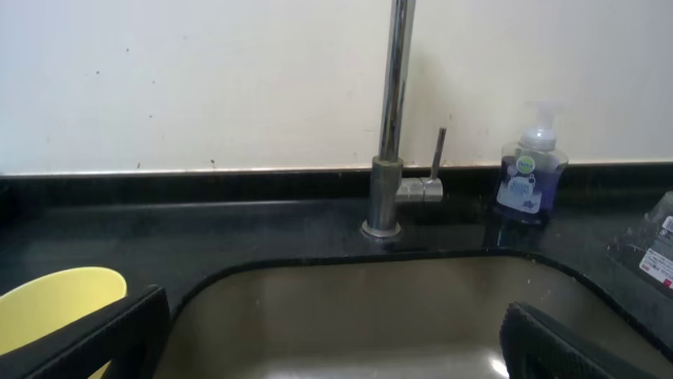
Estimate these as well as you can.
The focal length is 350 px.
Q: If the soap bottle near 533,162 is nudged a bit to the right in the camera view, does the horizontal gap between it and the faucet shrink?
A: no
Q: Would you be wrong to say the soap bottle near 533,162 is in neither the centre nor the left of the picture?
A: no
